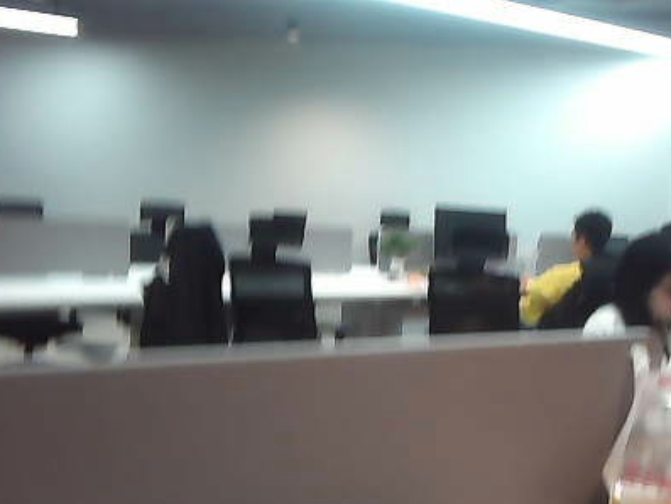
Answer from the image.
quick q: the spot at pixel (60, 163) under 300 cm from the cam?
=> no
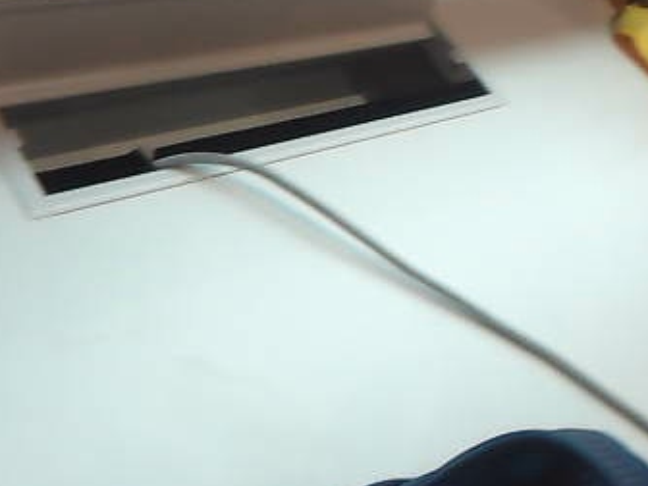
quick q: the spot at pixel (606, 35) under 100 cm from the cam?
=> yes
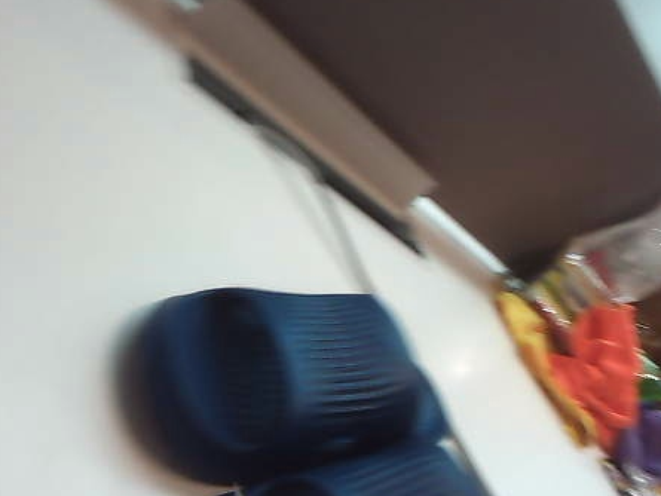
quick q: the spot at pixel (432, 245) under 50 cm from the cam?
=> no
